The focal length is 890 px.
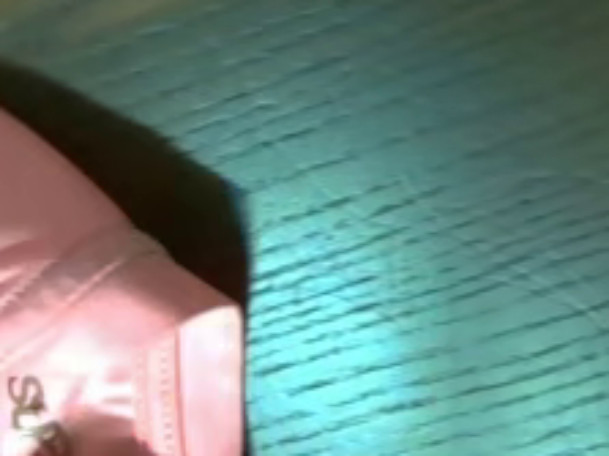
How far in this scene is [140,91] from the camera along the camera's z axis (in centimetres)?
16.0

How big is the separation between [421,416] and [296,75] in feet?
0.242

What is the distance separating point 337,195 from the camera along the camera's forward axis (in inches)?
6.40

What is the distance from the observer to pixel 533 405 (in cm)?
17.6

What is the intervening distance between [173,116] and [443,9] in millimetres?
52

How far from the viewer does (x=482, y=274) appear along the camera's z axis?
0.541ft

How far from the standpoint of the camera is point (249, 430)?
188 millimetres

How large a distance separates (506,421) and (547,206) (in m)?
0.048

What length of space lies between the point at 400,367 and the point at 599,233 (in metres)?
0.047

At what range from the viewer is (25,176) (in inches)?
6.09

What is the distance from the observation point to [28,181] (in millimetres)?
155

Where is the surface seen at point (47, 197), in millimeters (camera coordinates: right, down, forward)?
(-42, -5, 154)

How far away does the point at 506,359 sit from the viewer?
0.172 meters

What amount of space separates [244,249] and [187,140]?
0.023 meters

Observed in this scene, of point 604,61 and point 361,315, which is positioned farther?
point 361,315

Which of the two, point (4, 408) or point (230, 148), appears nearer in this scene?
point (230, 148)

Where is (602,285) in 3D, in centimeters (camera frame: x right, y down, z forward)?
(5.6, 1.1, 16.2)

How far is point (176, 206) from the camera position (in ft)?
0.553

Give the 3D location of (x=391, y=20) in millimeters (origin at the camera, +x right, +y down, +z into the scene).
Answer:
(15, -35, 147)

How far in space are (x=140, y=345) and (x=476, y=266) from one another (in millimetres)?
61
